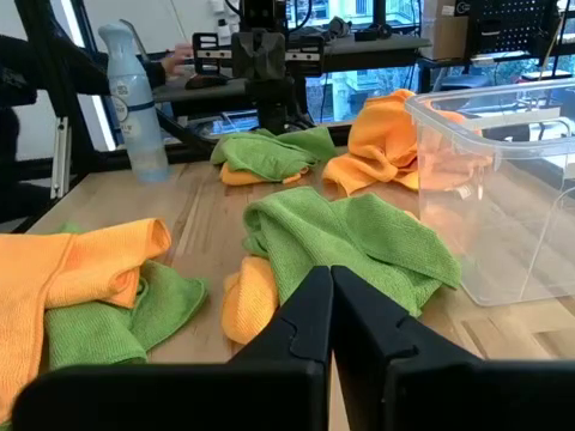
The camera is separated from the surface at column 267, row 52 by 51.6 centimeters.
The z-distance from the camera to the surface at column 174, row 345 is 32.6 centimeters.
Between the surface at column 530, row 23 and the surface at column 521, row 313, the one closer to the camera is the surface at column 521, row 313.
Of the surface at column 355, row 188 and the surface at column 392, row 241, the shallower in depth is the surface at column 392, row 241.
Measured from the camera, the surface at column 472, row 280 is 33.1 centimeters away.
